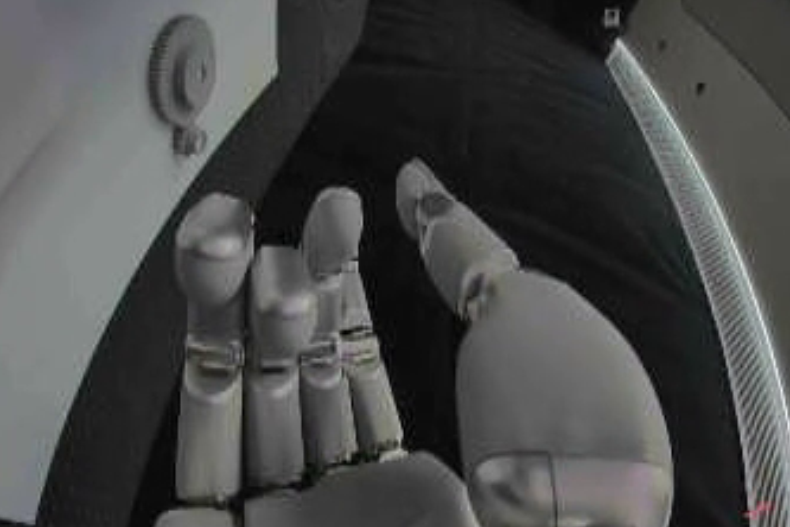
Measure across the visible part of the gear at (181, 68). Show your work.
Physical span ≈ 6.1 cm
Endpoints: (181, 17), (181, 129)
Apparent span = 129 - 17 = 112 px
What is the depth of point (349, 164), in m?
0.928
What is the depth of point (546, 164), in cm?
120.6
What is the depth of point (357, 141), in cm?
98.3
